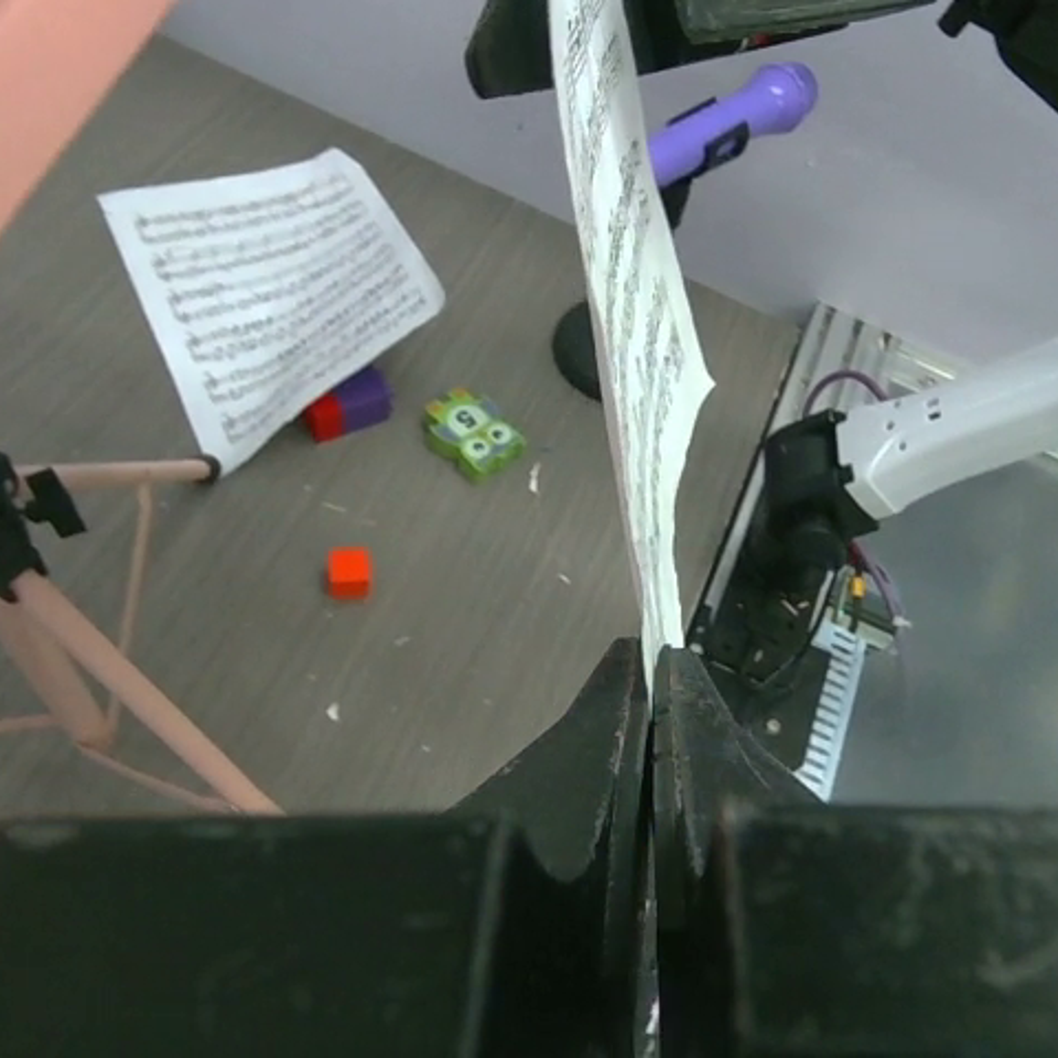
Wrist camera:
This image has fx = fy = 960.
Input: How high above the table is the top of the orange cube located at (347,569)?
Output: 2.5 centimeters
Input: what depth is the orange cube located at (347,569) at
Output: 63.4 centimeters
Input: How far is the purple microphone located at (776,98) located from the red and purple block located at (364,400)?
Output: 36.9 centimeters
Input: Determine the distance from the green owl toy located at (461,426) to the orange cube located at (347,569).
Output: 15.2 centimeters
